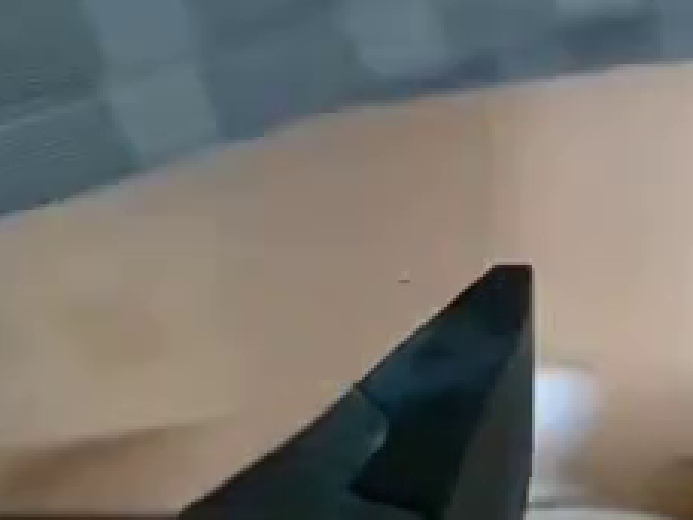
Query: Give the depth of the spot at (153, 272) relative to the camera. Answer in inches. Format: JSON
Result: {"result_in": 6.7}
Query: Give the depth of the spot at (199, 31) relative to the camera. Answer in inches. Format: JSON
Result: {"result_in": 4.9}
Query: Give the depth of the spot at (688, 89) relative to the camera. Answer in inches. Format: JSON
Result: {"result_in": 6.8}
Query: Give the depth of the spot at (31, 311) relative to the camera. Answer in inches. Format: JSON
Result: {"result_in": 6.7}
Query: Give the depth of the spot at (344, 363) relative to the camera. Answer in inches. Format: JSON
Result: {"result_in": 7.3}
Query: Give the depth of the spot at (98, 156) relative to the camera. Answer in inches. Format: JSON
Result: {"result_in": 5.1}
